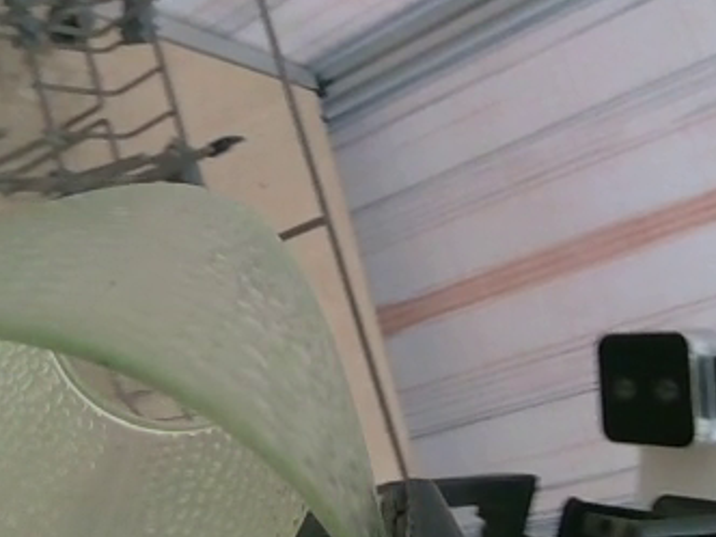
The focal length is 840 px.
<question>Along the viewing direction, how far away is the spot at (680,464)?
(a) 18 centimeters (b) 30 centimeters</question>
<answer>b</answer>
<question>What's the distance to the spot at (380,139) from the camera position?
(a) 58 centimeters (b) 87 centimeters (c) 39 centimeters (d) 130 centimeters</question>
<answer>b</answer>
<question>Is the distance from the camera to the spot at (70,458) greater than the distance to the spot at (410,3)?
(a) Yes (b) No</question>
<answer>b</answer>
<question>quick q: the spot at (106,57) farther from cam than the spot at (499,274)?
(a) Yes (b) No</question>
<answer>b</answer>
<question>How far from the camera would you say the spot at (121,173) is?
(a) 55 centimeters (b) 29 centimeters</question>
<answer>a</answer>
